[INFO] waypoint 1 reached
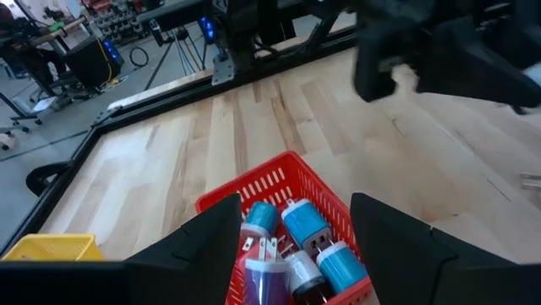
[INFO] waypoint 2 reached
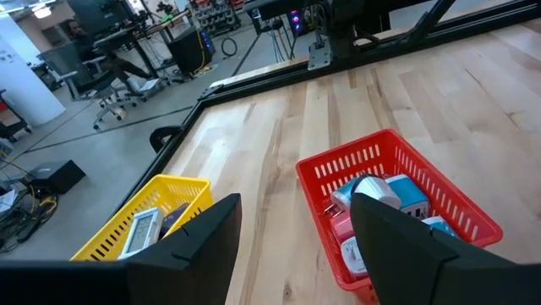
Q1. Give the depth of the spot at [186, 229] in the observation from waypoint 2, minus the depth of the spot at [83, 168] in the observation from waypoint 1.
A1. -44.0 cm

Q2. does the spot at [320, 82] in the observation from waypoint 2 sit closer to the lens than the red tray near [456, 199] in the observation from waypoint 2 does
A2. No

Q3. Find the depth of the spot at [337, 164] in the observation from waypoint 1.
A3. 32.8 cm

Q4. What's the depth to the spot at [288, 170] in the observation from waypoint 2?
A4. 38.9 cm

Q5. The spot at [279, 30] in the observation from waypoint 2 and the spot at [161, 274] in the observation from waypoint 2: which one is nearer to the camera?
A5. The spot at [161, 274] in the observation from waypoint 2

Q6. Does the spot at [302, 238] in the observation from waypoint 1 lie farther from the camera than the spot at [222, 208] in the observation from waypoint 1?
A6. Yes

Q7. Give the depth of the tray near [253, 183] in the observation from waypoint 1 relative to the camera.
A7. 28.6 cm

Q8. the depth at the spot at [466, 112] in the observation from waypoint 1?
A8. 32.9 cm

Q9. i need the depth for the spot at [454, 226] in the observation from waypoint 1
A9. 23.1 cm

